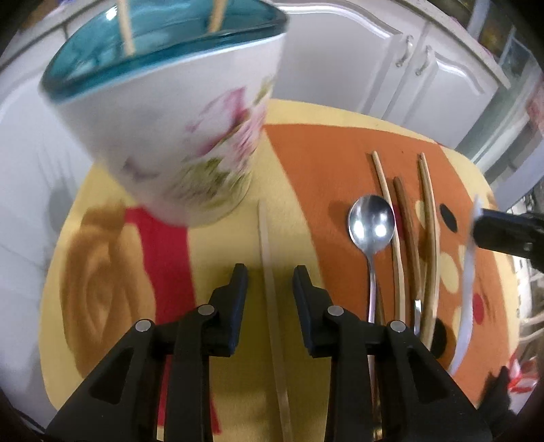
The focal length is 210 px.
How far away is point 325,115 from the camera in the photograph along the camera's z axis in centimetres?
20.4

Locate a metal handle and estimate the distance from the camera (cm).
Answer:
(417, 316), 10.8 cm

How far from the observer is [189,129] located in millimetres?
58

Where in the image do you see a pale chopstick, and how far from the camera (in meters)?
(269,272), 0.123 meters

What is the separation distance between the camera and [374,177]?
16.8 centimetres

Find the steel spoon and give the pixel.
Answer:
(371, 224)

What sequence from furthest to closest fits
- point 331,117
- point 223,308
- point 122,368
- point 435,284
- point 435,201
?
point 331,117 → point 435,201 → point 435,284 → point 223,308 → point 122,368

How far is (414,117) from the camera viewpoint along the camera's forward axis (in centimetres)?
48.8

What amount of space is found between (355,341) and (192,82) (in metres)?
0.095

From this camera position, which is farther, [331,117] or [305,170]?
[331,117]

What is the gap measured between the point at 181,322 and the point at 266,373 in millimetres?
62

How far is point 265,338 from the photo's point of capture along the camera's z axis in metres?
0.105

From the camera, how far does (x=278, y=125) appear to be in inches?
7.36

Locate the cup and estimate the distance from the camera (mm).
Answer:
[177,136], 58 mm

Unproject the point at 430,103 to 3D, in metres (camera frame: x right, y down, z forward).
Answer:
(0.498, -0.369, 0.422)

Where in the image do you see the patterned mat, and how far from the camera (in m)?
[299, 146], 0.176 m

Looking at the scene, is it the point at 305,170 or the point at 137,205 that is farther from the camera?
the point at 305,170

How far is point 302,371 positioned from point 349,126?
22.5 cm

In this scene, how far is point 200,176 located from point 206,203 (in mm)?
26

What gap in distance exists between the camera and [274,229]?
137 millimetres

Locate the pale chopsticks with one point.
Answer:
(394, 238)

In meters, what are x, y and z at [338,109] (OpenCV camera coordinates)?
(0.082, -0.134, 0.214)

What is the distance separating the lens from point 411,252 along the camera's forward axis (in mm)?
132
